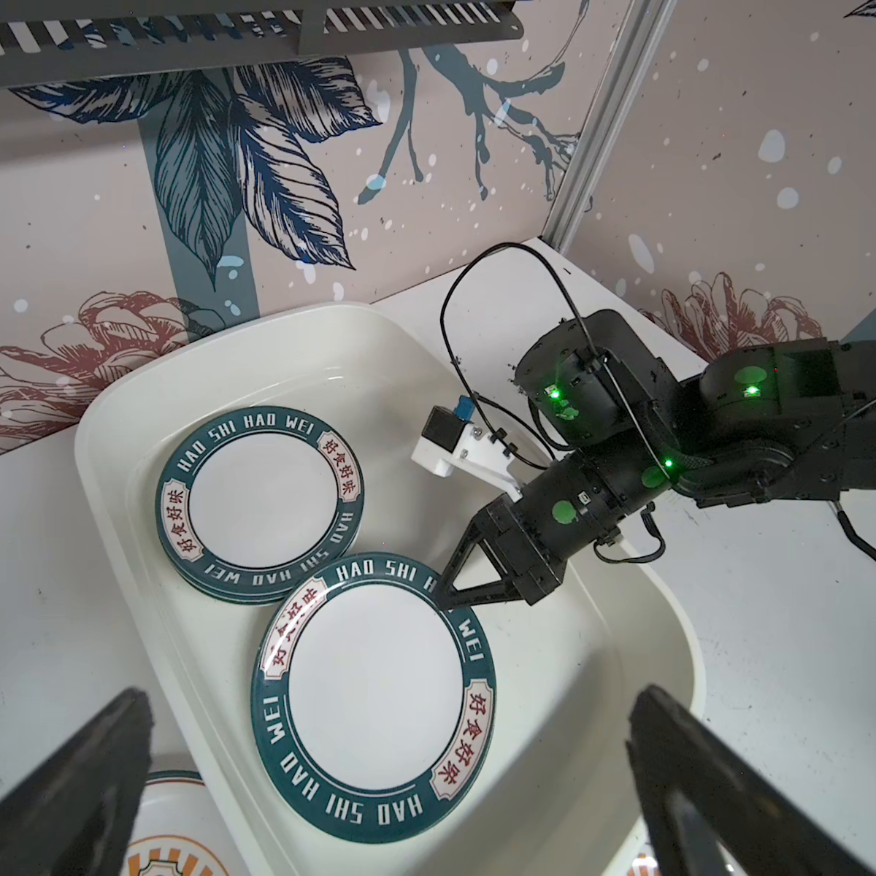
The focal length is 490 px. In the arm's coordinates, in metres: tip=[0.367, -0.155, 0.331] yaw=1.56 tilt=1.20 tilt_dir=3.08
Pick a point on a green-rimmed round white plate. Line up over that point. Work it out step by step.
Green-rimmed round white plate: at (180, 841)
Going straight down, the gripper lands at: (329, 837)
Error right in the picture ≈ -0.094 m
Error up in the picture ≈ -0.002 m
Picture right, in the arm's axes = (cos(yaw), sin(yaw)) = (cos(1.56), sin(1.56)) = (0.011, 1.000)
Picture up, in the arm's axes = (-sin(yaw), cos(yaw)) = (-1.000, 0.011)
Move = error right × picture right + error up × picture up = -0.094 × (0.011, 1.000) + (-0.002) × (-1.000, 0.011) = (0.001, -0.094) m
New position = tip + move = (0.367, -0.155) + (0.001, -0.094) = (0.368, -0.249) m
Distance to move = √(0.001² + (-0.094)²) = 0.094 m
Lined up before moving (within 0.02 m)? 0.094 ≥ 0.02, so no
